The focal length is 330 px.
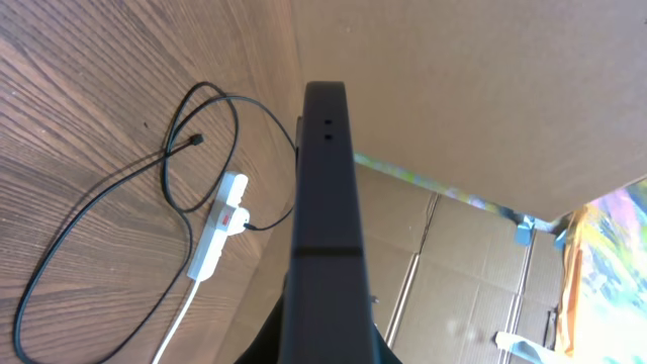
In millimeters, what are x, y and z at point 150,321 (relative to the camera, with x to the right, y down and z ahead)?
(-283, 224, 528)

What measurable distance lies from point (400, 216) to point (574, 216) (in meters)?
0.566

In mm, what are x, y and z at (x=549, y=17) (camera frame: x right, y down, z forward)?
(319, -235, 461)

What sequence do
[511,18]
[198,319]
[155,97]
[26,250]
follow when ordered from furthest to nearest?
1. [511,18]
2. [155,97]
3. [26,250]
4. [198,319]

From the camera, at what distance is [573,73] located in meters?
0.520

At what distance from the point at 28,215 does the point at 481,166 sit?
0.876 meters

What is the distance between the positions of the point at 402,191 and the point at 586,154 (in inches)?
20.60

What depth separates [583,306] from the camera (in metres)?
0.965

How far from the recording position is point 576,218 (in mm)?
1053

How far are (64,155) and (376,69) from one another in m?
0.563

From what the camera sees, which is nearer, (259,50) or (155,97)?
(155,97)

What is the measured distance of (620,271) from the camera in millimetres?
1002

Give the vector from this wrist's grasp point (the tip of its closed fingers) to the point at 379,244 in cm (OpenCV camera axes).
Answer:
(17.5, 16.1, 94.6)

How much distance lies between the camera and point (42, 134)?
0.266m

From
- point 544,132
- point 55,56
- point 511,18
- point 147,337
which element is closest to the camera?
point 147,337

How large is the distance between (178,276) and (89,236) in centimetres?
23.7

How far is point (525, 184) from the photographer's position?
2.769 feet

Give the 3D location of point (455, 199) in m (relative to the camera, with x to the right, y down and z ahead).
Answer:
(0.434, 0.056, 1.087)

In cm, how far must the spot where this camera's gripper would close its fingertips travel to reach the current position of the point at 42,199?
31.2

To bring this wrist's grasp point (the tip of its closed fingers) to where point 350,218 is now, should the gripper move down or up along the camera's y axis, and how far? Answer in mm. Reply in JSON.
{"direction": "up", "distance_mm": 26}

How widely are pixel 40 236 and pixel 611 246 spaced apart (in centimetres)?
138.4

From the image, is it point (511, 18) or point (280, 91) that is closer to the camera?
point (511, 18)

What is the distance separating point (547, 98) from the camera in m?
0.582

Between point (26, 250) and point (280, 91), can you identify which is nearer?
point (26, 250)

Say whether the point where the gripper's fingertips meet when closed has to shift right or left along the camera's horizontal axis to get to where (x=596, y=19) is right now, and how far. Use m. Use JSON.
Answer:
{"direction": "right", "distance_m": 0.370}

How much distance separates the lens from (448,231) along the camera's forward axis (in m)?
1.051

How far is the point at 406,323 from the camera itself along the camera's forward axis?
96.5cm
